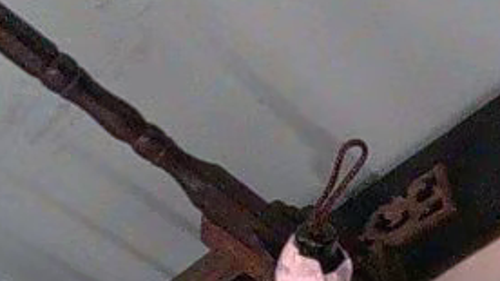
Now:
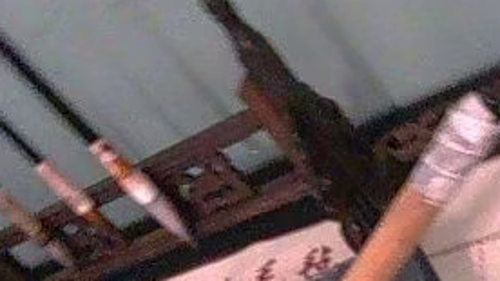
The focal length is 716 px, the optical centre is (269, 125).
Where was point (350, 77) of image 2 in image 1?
[318, 155]
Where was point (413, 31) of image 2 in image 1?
[377, 94]
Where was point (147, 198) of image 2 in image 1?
out of view
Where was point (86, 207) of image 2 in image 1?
out of view
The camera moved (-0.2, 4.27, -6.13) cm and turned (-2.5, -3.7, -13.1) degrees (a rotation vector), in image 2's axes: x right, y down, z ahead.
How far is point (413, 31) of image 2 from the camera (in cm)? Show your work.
In image 1: (377, 94)
Lens distortion: small
Without the rotation = (377, 94) rotated by (2.5, 3.7, 13.1) degrees = (433, 93)
Disparity in y = 93 - 31 = 62 px
Pixels from centre = 93 - 125 = -32 px
Depth = (focal length · move down - pixels from centre · move ahead) / disparity = (716 · 4.27 - (-32) · (-6.13)) / 62 = (3057.32 - 196.16) / 62 = 2861.16 / 62 = 46.1 cm
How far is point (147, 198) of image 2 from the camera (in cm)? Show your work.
In image 1: out of view, so can't triangulate
Depth by eye ≈ 38.4 cm
